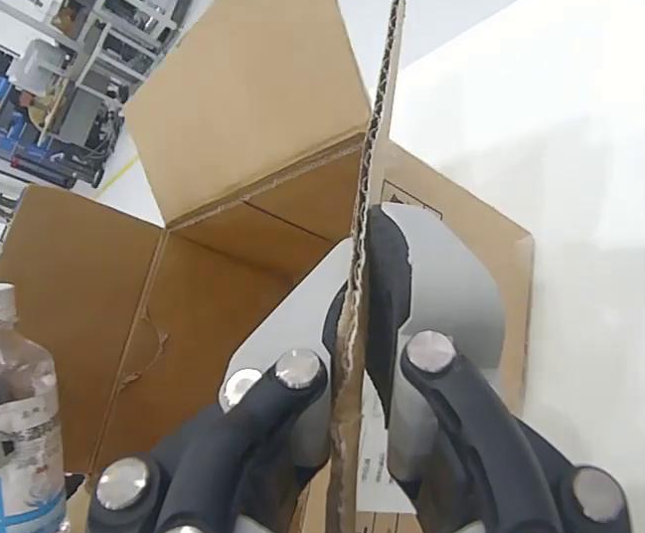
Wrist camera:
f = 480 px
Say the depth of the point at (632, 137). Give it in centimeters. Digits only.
28.5
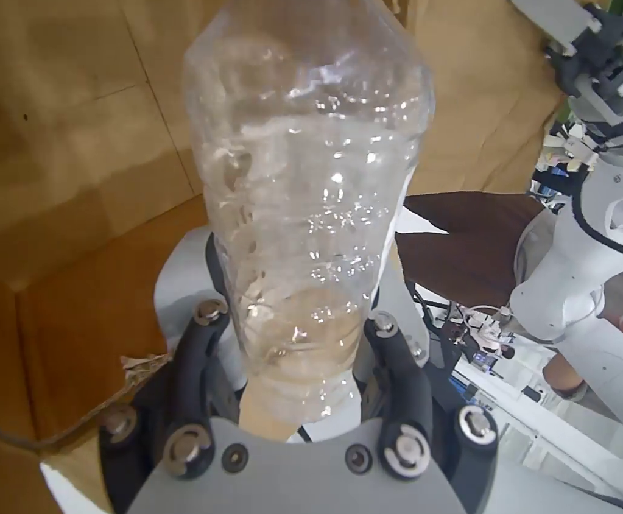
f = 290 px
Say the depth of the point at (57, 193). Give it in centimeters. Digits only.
21.4
